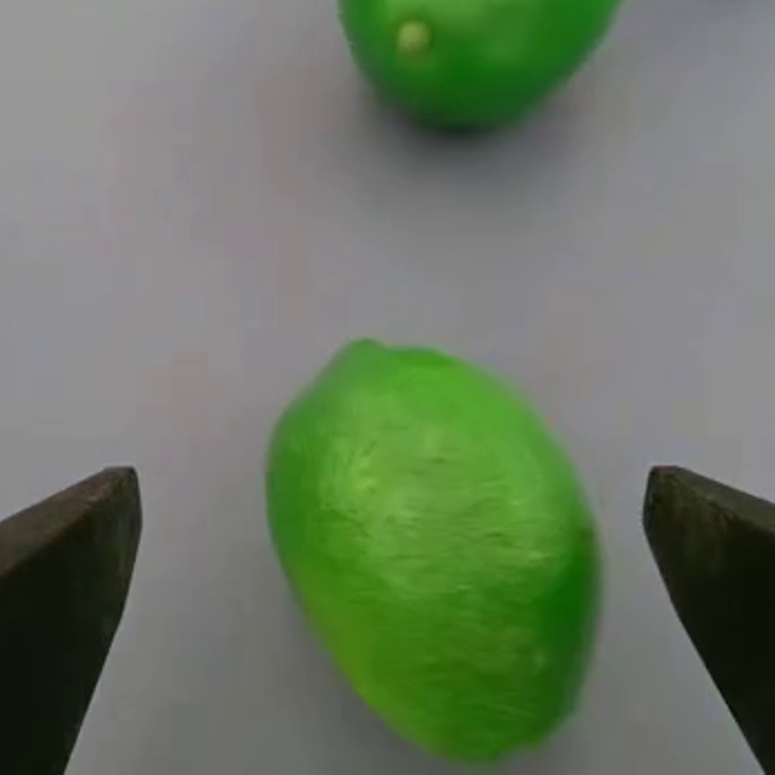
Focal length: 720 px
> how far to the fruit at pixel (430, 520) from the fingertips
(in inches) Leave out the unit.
0.3
